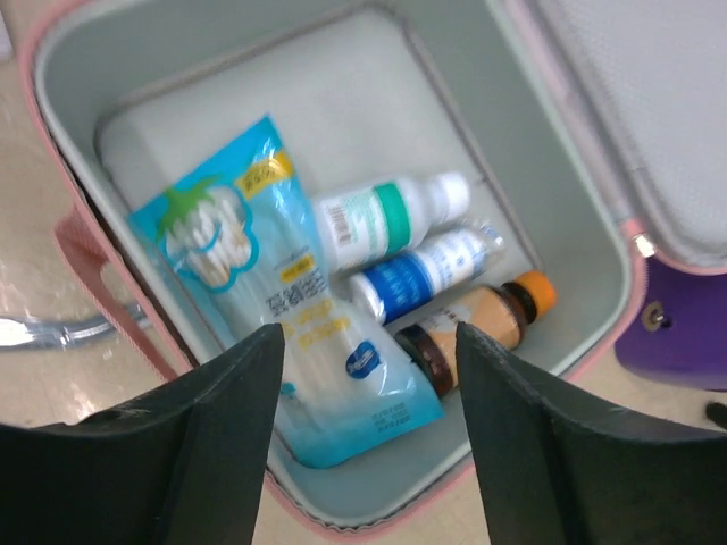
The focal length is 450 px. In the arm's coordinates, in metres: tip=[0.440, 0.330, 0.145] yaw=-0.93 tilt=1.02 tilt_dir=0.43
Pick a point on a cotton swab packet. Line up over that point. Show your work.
Cotton swab packet: at (233, 227)
Spot straight below the gripper: (317, 331)
Error right in the picture: about -0.043 m
Error up in the picture: about 0.053 m
Picture right, in the arm's axes = (cos(yaw), sin(yaw)) = (cos(-0.93), sin(-0.93)) = (0.598, -0.802)
Picture up, in the arm's axes = (-sin(yaw), cos(yaw)) = (0.802, 0.598)
Move = error right * picture right + error up * picture up = -0.043 * (0.598, -0.802) + 0.053 * (0.802, 0.598) = (0.017, 0.066) m
Goal = tip + move = (0.440, 0.330) + (0.017, 0.066) = (0.457, 0.396) m
Distance to move = sqrt(0.017^2 + 0.066^2) = 0.068 m
Lined up already (within 0.02 m)? 0.068 >= 0.02, so no
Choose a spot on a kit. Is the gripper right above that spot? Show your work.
Kit: at (543, 101)
Spot straight below the gripper: (317, 331)
Error right in the picture: about 0.115 m
Error up in the picture: about 0.124 m
Picture right, in the arm's axes = (cos(yaw), sin(yaw)) = (cos(-0.93), sin(-0.93)) = (0.598, -0.802)
Picture up, in the arm's axes = (-sin(yaw), cos(yaw)) = (0.802, 0.598)
Move = error right * picture right + error up * picture up = 0.115 * (0.598, -0.802) + 0.124 * (0.802, 0.598) = (0.168, -0.018) m
Goal = tip + move = (0.440, 0.330) + (0.168, -0.018) = (0.608, 0.312) m
Distance to move = sqrt(0.168^2 + (-0.018)^2) = 0.169 m
Lined up (within 0.02 m)? 0.169 >= 0.02, so no
